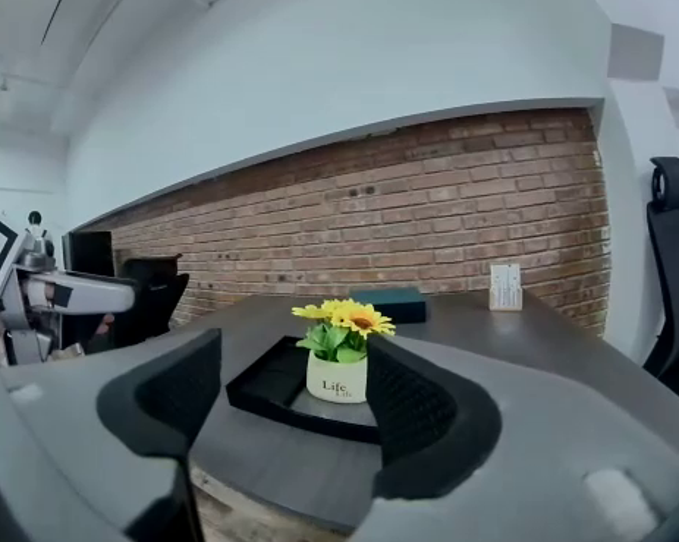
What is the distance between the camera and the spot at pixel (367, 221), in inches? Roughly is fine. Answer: 36 in
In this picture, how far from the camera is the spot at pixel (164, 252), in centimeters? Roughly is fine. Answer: 126 cm
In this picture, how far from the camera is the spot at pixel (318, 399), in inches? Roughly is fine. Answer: 15 in
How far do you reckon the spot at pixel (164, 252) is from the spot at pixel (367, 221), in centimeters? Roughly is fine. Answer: 139 cm
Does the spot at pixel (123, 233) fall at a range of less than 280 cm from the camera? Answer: yes
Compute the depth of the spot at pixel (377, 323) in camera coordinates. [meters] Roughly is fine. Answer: 0.37 m
